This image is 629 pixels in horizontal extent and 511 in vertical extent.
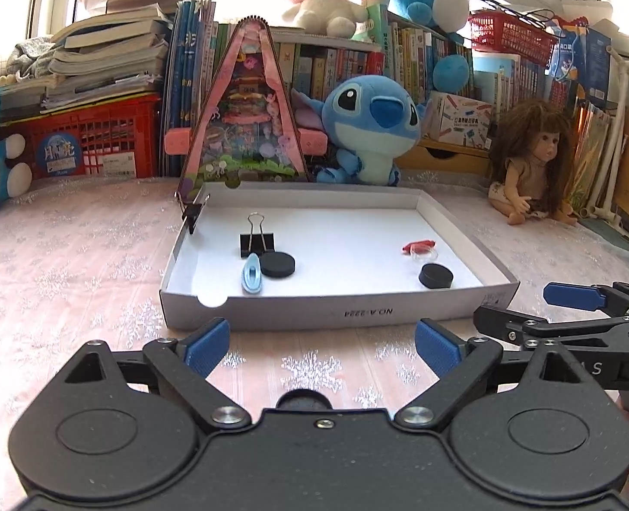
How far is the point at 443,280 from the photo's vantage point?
290mm

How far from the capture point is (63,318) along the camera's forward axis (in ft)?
0.656

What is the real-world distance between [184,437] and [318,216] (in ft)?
1.182

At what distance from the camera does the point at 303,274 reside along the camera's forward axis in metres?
0.293

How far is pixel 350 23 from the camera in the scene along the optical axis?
45.1 cm

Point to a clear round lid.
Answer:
(426, 255)

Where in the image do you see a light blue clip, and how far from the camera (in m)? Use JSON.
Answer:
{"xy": [251, 274], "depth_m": 0.271}

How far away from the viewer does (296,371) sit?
203mm

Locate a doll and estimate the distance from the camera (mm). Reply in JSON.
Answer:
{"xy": [530, 175], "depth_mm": 491}

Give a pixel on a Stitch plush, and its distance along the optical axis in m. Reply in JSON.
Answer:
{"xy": [370, 131], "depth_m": 0.404}

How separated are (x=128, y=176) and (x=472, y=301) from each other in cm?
50.5

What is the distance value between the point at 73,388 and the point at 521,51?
32.64 inches

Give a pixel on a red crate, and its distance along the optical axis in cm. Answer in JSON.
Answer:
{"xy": [98, 144], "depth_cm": 41.3}

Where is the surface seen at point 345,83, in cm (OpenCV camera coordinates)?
(4.3, -24.2, 40.6)

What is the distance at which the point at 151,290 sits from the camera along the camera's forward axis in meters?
0.248

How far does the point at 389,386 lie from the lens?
0.649 ft

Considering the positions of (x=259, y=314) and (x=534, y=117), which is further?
(x=534, y=117)

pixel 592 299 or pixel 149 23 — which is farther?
pixel 149 23

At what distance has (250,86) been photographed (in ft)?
1.187

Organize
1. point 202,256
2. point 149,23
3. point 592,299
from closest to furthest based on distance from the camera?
point 592,299 < point 202,256 < point 149,23

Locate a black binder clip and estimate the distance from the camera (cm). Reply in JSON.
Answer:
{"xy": [258, 242], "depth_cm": 31.1}

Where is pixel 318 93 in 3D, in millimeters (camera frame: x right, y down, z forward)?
(5, -281, 509)

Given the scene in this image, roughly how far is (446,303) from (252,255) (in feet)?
0.554
